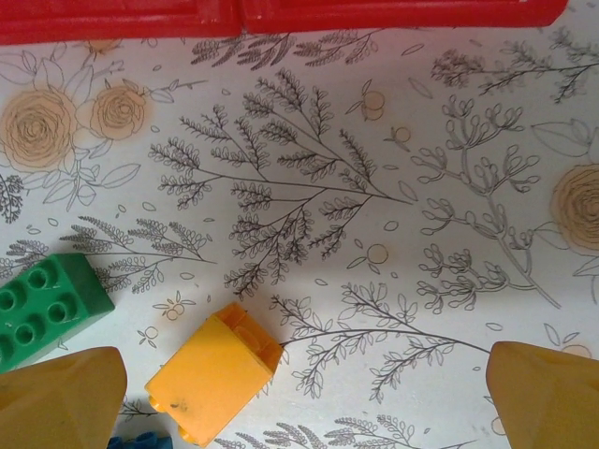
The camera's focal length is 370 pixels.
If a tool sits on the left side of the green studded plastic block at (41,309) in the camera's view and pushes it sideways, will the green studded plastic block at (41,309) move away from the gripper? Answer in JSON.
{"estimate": "no"}

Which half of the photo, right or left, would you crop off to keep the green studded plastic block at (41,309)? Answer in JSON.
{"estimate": "right"}

